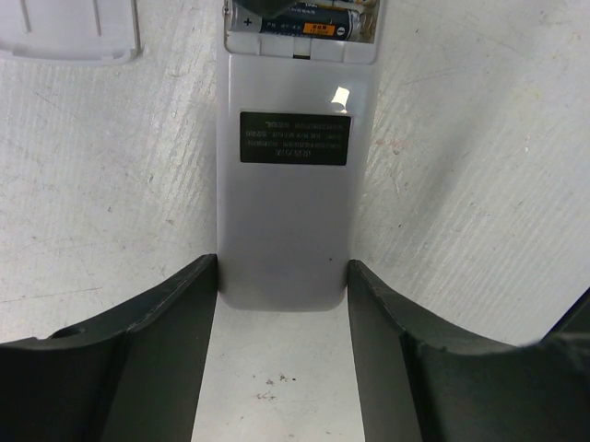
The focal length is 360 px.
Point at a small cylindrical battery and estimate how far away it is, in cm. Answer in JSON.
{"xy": [304, 18], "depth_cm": 10.9}
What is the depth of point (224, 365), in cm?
18.7
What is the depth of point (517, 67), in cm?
13.3
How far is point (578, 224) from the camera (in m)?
0.160
